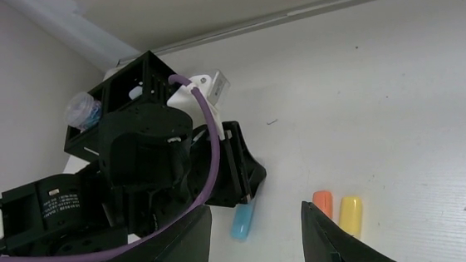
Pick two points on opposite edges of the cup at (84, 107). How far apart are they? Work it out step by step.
Physical size ≈ 5.7 cm
Opposite edges: (75, 127), (91, 95)
Size in pixels = √((91 − 75)² + (127 − 95)²) = 36 px
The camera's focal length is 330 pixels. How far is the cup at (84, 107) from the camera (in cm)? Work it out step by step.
Depth = focal length × physical size ÷ size in pixels = 330 × 5.7 ÷ 36 = 52.2 cm
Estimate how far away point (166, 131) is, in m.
0.255
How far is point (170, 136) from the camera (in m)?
0.253
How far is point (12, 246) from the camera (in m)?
0.225
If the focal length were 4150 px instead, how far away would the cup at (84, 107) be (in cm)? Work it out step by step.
Depth = focal length × physical size ÷ size in pixels = 4150 × 5.7 ÷ 36 = 657.1 cm
